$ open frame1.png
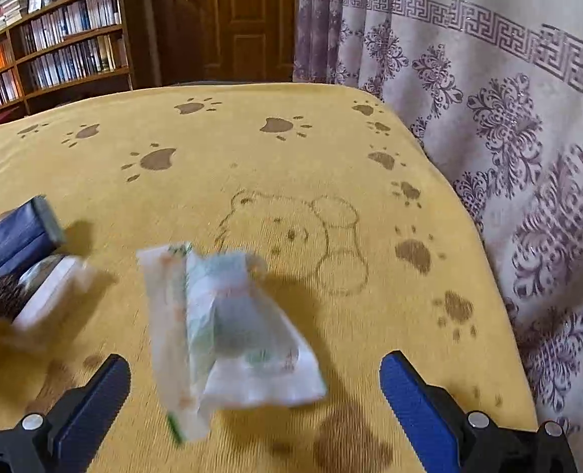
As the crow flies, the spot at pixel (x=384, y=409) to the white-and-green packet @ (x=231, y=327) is 0.09 meters.
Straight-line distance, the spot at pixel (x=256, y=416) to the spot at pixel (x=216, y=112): 0.35 meters.
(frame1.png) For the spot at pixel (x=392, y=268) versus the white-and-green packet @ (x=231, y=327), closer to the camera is the white-and-green packet @ (x=231, y=327).
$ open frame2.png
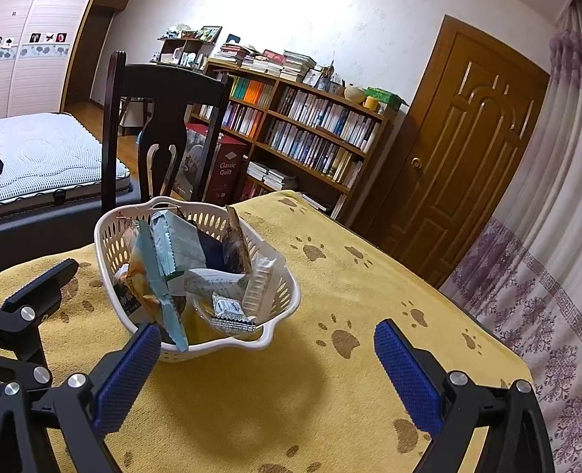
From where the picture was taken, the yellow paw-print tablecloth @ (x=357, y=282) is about 0.43 meters away.
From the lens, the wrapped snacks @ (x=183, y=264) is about 0.19 meters away.
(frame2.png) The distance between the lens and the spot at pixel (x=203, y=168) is 0.84 meters.
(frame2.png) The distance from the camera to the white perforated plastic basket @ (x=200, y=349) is 0.15 meters.
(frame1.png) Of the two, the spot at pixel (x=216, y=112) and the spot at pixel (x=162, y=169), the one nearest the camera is the spot at pixel (x=162, y=169).
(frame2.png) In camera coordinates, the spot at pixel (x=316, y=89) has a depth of 1.59 meters.
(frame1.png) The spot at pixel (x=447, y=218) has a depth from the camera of 0.25 meters.
